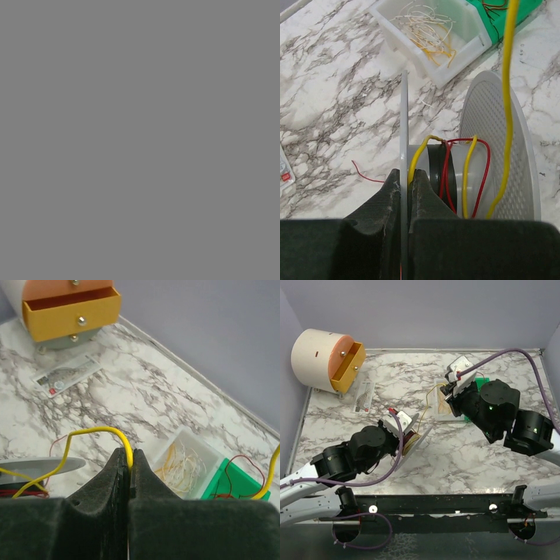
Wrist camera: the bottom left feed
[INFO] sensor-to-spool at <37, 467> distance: 28.6 centimetres
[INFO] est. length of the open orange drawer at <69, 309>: 22.5 centimetres
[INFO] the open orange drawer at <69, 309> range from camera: 54.3 centimetres
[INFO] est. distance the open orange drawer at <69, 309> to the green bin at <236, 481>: 52.6 centimetres
